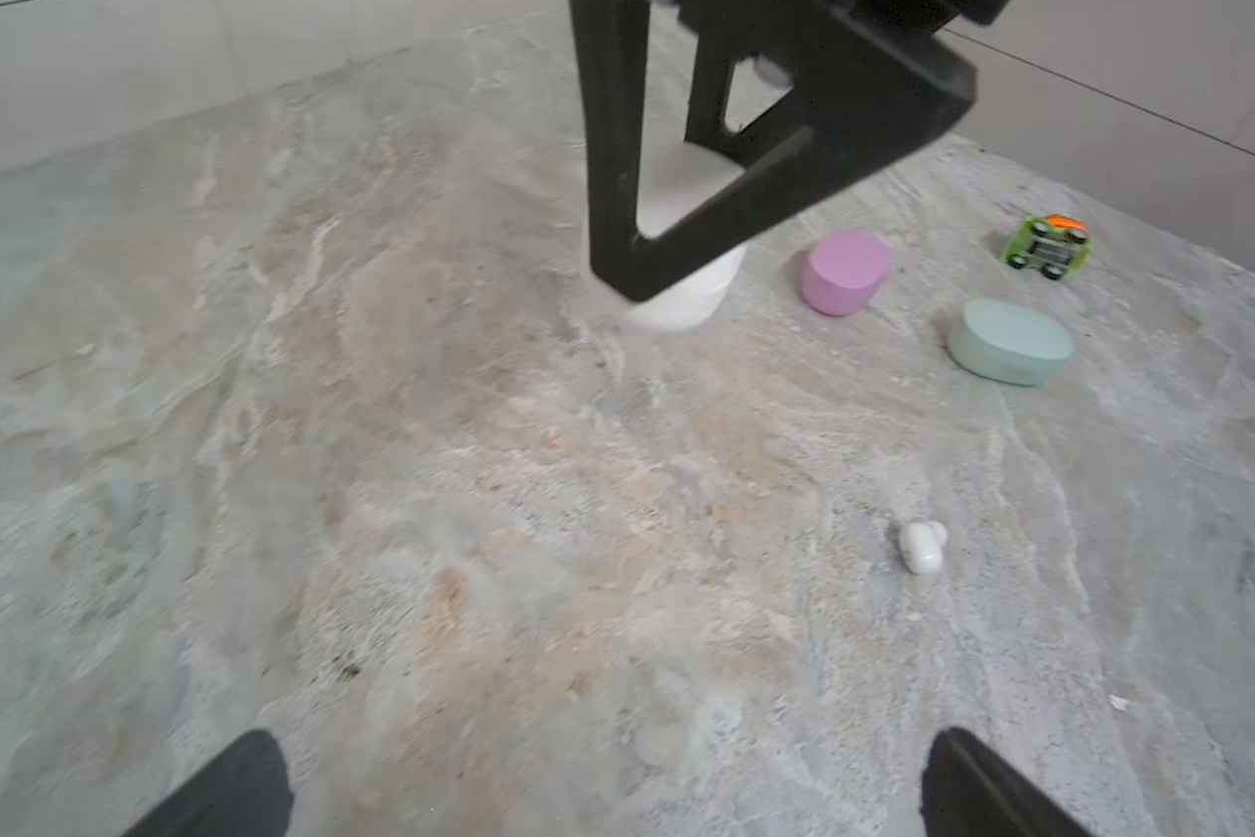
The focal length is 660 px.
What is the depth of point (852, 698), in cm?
23.8
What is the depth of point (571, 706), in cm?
22.6
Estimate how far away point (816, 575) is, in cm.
26.8
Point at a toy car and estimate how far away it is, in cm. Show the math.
Location: (1055, 242)
Opposite edges: (1013, 234), (1087, 256)
Span in the image = √((1087 − 1013)² + (256 − 234)²) = 77 px
Physical span ≈ 4.9 cm
Distance = focal length × physical span / span in the image = 660 × 4.9 / 77 = 42.0 cm
